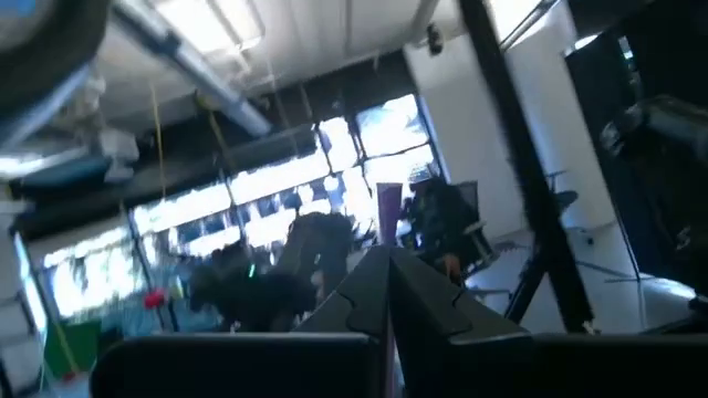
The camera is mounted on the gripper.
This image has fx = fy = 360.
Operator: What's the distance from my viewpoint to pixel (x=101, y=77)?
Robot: 3.14 m.
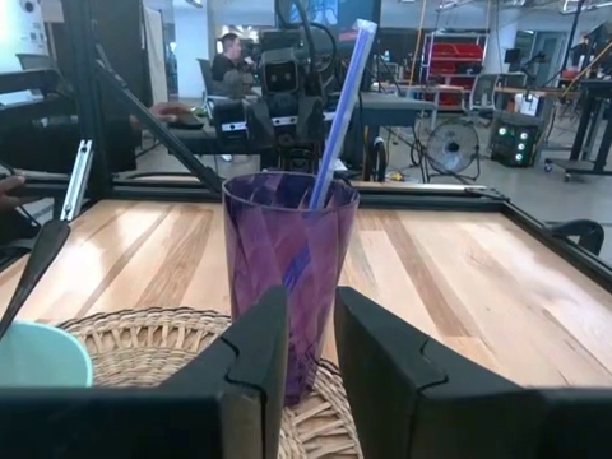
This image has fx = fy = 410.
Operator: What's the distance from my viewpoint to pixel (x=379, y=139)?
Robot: 1.53 m.
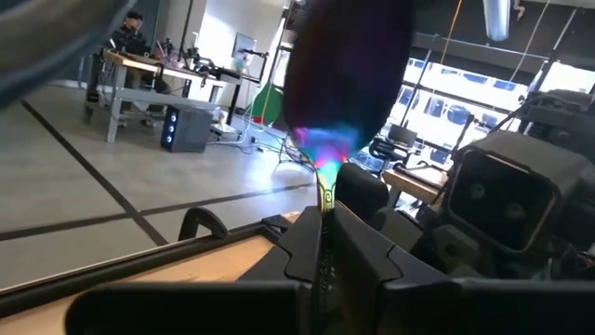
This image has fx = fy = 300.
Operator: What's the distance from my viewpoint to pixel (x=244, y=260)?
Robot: 0.55 m.
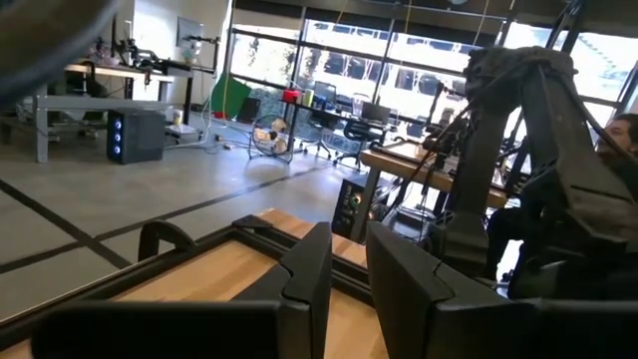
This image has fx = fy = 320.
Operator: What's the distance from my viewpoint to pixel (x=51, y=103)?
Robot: 2.69 m.
